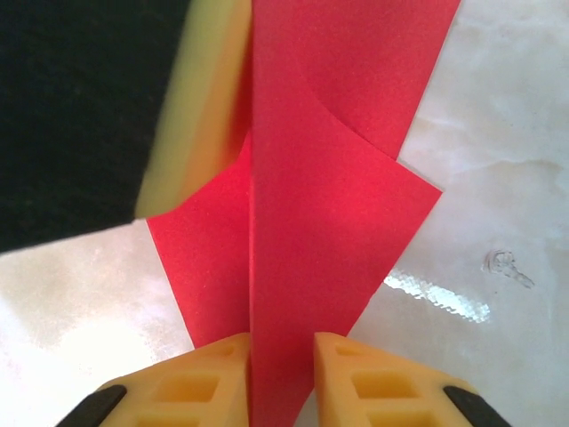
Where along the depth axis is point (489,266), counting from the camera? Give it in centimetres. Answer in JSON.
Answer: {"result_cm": 9.4}
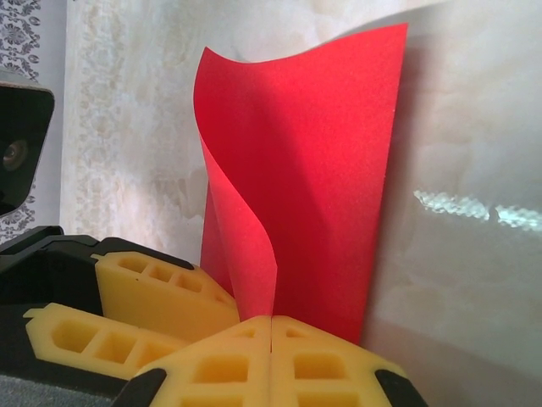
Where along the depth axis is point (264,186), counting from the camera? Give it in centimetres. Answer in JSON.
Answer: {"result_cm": 10.8}
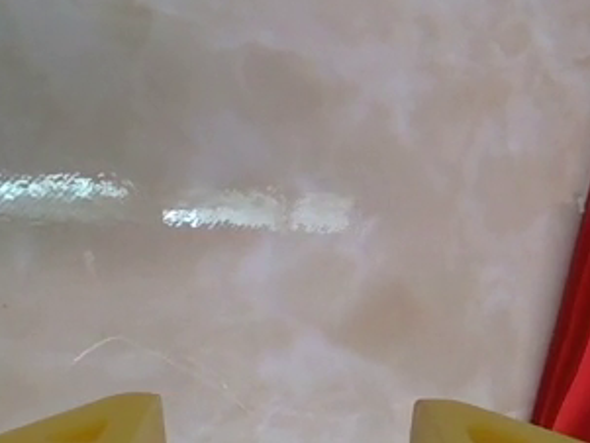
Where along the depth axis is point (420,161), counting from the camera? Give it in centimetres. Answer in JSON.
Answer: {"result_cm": 21.1}
